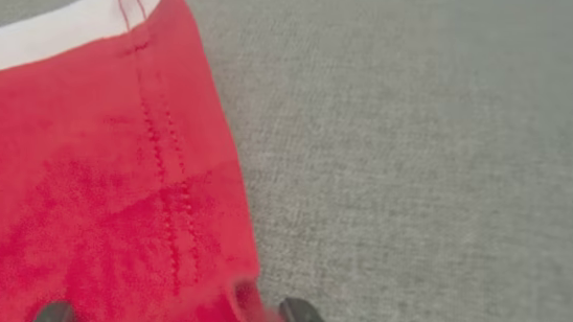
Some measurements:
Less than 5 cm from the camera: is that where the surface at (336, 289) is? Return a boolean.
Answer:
False
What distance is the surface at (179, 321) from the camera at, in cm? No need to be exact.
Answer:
In this image, the depth of the surface at (179, 321) is roughly 9 cm.
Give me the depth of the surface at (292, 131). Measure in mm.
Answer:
In this image, the depth of the surface at (292, 131) is roughly 142 mm.
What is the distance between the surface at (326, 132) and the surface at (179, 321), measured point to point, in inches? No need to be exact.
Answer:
distance from the surface at (326, 132) to the surface at (179, 321) is roughly 3 in
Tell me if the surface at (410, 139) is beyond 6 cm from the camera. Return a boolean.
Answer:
True
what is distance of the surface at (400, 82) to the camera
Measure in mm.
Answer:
From where the picture was taken, the surface at (400, 82) is about 160 mm away.
